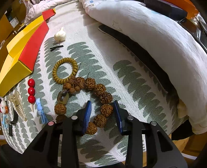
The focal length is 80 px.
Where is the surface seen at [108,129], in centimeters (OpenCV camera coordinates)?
(1.0, 7.2, 11.0)

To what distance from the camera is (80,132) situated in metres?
0.06

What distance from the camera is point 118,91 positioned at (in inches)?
5.34

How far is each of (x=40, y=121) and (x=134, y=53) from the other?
10.64 inches

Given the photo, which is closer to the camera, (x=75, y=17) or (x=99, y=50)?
(x=99, y=50)

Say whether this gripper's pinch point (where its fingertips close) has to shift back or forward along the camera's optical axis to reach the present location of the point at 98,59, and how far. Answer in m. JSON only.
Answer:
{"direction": "forward", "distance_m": 0.032}

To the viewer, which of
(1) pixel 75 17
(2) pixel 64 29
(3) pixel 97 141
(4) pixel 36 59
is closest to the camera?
(3) pixel 97 141

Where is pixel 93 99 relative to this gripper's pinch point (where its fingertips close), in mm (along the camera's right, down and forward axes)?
(-16, -9, 1)

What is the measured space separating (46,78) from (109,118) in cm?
15.0

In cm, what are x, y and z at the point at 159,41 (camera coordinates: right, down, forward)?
(7.9, -5.8, 7.8)

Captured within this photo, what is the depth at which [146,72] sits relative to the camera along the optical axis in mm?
153

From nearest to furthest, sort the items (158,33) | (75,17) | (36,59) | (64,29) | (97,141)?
(158,33) → (97,141) → (36,59) → (64,29) → (75,17)

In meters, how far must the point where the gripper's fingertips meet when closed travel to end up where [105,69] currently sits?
0.07

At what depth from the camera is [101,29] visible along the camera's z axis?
0.680ft

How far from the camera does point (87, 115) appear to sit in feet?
0.29

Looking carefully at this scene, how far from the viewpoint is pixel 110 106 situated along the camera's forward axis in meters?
0.11

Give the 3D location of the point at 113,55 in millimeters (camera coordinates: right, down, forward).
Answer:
(25, -61, 169)

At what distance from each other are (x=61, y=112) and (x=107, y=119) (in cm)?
7.1

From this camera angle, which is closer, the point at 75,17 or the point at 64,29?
the point at 64,29

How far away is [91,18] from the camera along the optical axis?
0.752ft

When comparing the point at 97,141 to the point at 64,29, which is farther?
the point at 64,29

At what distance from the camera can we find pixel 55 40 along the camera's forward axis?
18.8 centimetres

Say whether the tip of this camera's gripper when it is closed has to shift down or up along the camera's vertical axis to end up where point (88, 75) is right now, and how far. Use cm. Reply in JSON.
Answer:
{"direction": "up", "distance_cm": 5.0}

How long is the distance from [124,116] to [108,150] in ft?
0.27

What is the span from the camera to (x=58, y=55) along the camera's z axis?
0.535ft

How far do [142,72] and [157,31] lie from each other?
9.4 cm

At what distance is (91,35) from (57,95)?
0.584 feet
